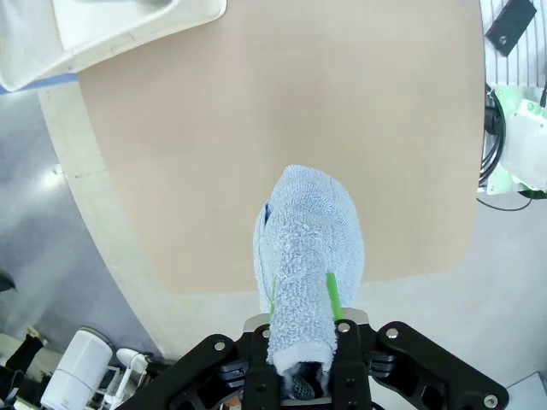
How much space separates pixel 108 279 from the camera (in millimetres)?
1890

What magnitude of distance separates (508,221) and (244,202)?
5.144 feet

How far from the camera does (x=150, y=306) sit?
1954 mm

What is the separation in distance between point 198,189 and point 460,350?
244.1 centimetres

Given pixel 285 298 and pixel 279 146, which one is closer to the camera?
pixel 285 298

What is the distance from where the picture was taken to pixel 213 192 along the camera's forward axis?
46.9 centimetres

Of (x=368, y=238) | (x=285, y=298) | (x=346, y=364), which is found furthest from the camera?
(x=368, y=238)

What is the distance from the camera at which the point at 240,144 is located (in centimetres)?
42.6

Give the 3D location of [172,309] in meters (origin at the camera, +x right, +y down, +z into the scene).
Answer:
(-0.678, 0.679, 1.944)

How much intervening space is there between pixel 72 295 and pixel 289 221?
260.5 centimetres

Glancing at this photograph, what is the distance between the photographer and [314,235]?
152 millimetres

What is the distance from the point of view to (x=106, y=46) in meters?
0.28

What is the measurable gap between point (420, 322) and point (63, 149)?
2404 mm

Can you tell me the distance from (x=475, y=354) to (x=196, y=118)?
271.7cm

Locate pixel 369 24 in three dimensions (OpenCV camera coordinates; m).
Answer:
(0.121, -0.231, 0.326)

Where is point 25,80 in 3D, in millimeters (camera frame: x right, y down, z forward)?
(-290, -151, 256)

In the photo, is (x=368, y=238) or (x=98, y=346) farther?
(x=98, y=346)

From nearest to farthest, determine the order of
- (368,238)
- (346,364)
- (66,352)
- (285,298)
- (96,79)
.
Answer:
1. (346,364)
2. (285,298)
3. (96,79)
4. (368,238)
5. (66,352)

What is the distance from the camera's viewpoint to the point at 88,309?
6.999 feet

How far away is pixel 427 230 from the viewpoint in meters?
0.47

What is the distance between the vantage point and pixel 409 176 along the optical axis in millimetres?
426

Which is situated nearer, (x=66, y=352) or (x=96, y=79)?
(x=96, y=79)

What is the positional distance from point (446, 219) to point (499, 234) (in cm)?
133.1
